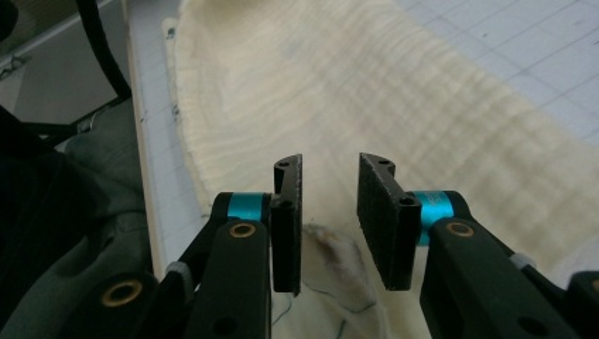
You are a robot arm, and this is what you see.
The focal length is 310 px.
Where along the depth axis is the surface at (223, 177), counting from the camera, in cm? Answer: 16.2 cm
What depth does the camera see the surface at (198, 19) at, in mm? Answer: 234 mm
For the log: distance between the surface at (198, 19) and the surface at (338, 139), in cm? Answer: 16.1 cm
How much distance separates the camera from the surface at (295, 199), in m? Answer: 0.075 m
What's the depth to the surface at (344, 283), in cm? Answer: 9.7 cm
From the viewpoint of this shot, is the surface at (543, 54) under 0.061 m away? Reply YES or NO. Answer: NO
